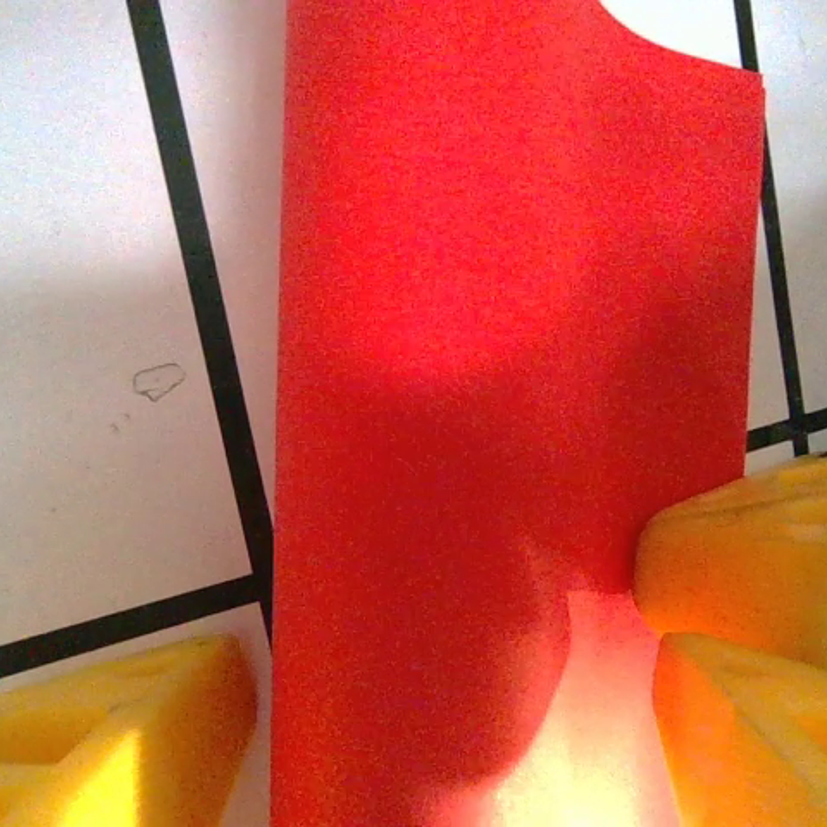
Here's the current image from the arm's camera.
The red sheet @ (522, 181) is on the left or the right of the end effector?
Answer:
right
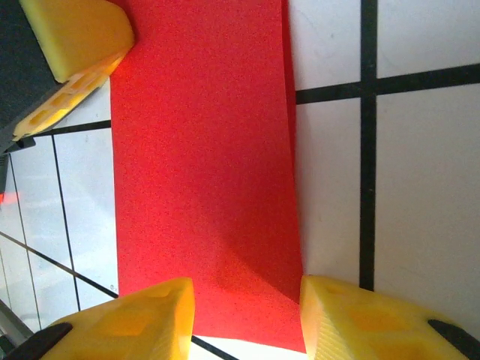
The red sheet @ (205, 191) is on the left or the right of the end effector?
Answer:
left
